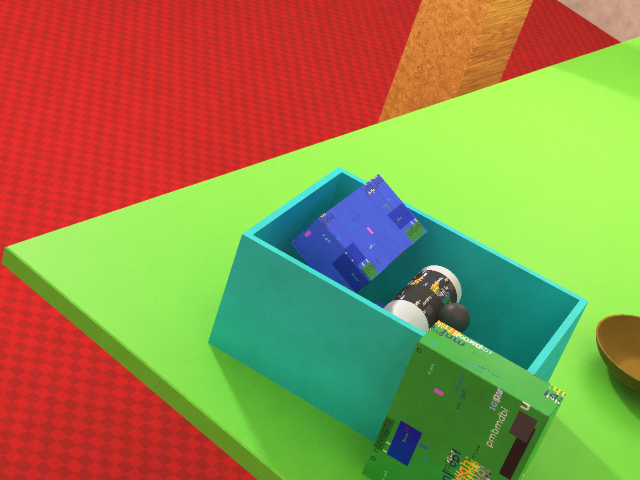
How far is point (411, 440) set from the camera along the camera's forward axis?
4.847 ft

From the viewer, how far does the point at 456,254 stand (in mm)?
1728

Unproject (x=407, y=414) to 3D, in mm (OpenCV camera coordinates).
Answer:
(99, 197, 1467)

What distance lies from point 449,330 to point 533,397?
12.4cm

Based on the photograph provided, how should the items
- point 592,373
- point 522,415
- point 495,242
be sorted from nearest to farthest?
point 522,415, point 592,373, point 495,242

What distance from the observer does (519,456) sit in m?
1.415

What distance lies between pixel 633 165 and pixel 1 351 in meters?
1.355

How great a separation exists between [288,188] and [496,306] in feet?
1.474

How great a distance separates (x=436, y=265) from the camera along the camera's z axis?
168.5 centimetres

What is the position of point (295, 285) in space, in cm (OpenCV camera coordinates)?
(-2.9, 5.4, 155.4)

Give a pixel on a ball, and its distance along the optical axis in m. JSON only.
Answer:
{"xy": [455, 316], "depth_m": 1.598}

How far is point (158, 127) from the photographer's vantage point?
3.751 m

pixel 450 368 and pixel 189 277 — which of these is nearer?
pixel 450 368

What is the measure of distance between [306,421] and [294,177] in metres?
0.584

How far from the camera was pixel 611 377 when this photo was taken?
1857mm

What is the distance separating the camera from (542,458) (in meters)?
1.655

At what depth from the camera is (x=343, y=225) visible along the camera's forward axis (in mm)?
1600

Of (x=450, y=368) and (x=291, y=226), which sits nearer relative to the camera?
(x=450, y=368)
